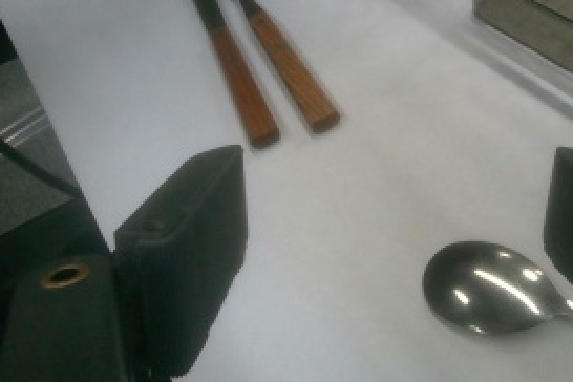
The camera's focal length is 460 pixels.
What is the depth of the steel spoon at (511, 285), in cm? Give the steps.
Physical size: about 3.2 cm
Edges: (511, 250), (511, 332)
Apparent size = 332 - 250 = 82 px
Depth = focal length * physical size / apparent size = 460 * 3.2 / 82 = 18.0 cm
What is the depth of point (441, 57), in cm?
25.9
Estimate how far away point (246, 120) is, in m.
0.243
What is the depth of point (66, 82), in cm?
29.3
